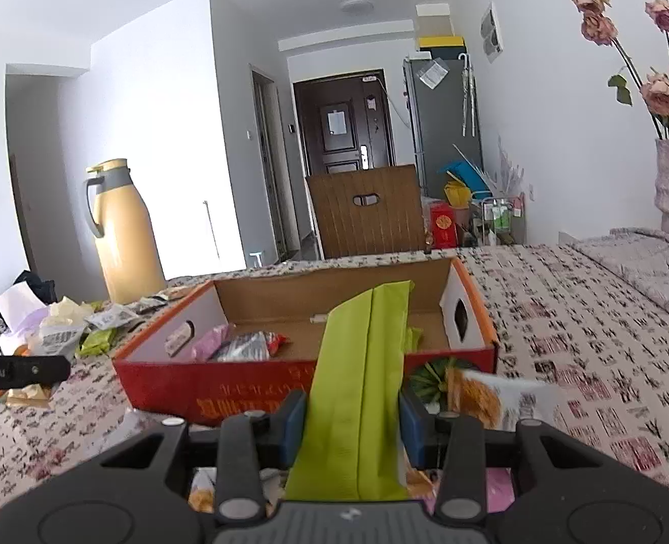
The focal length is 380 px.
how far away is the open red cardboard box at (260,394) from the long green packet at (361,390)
0.18 meters

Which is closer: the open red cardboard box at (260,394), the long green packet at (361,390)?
The long green packet

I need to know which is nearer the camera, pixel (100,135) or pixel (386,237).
Pixel (386,237)

